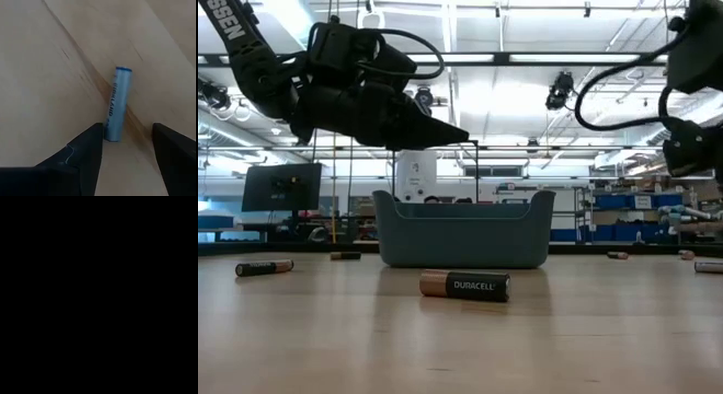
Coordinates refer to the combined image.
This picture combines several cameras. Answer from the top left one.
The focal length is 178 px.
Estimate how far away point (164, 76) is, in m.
0.103
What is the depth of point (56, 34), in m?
0.104
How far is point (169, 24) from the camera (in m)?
0.100
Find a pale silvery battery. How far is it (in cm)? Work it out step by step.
Position in the image: (117, 103)
Endpoints: (112, 141), (124, 67)
Size in the image = √((124 - 112)² + (141 - 67)²) = 75 px
Real size ≈ 4.2 cm
Distance = focal length · real size / size in the image = 178 · 4.2 / 75 = 10.0 cm
